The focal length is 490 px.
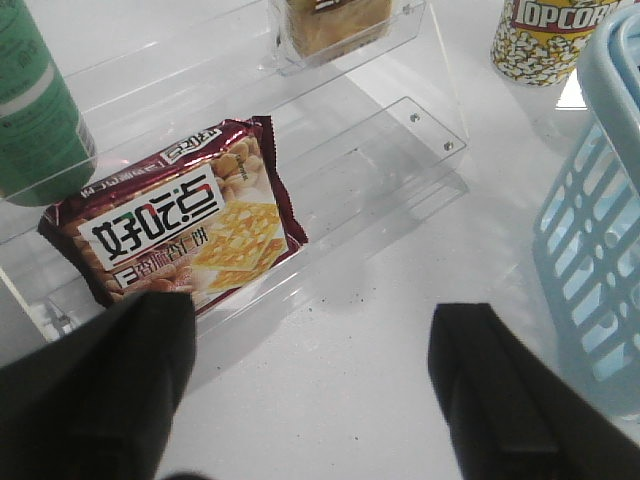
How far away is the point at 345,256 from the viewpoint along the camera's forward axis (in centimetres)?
40.4

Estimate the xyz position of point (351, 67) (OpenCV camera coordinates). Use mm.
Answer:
(24, -118, 385)

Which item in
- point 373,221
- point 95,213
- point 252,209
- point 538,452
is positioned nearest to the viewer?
point 538,452

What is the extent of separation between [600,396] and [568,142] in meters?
0.25

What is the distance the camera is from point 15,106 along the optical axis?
0.24 m

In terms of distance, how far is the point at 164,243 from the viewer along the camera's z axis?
11.73 inches

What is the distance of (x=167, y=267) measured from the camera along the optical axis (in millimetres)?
308

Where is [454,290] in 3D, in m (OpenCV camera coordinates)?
(0.106, 0.058, 0.390)

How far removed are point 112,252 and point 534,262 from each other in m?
0.32

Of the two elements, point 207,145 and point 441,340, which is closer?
point 441,340

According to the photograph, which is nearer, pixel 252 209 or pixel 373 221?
pixel 252 209

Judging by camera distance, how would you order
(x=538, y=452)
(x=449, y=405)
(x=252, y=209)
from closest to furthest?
1. (x=538, y=452)
2. (x=449, y=405)
3. (x=252, y=209)

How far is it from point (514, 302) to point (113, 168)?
1.001 feet

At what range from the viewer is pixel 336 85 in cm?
52.3

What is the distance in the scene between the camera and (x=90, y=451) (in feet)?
0.24

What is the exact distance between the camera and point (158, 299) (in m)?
0.11

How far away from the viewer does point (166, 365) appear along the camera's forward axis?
9.2 centimetres

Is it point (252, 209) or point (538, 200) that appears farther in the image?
point (538, 200)

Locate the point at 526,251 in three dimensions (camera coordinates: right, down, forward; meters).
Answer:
(0.172, 0.028, 0.411)

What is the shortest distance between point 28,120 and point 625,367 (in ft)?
1.18

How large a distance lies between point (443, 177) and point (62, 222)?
1.043 feet

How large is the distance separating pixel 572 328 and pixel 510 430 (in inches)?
12.58

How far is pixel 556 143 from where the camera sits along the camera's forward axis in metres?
0.48
